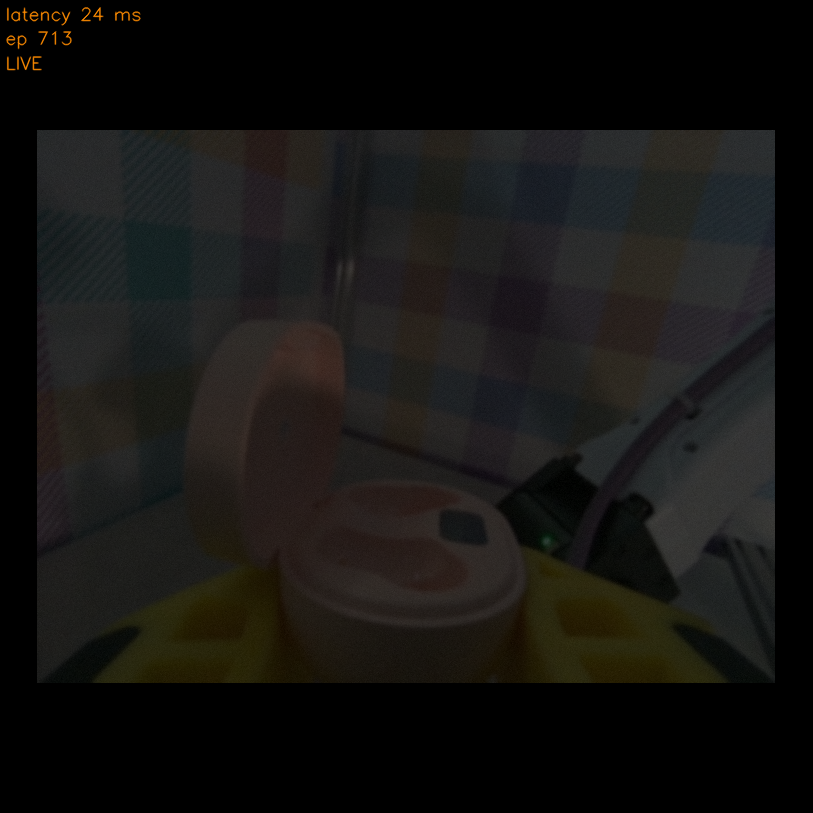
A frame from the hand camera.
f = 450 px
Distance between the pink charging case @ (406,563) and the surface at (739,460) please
My estimate is 0.204 m.

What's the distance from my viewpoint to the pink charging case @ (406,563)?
The pink charging case @ (406,563) sits about 0.071 m away.

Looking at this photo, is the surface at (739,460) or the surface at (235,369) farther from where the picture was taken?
That's the surface at (739,460).

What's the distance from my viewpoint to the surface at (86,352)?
Approximately 0.484 m.

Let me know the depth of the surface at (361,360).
It's roughly 0.922 m from the lens.

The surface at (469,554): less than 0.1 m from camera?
Yep.

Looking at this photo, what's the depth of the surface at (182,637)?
The camera is 0.062 m from the surface at (182,637).

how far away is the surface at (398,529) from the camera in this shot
Roughly 0.076 m from the viewpoint.

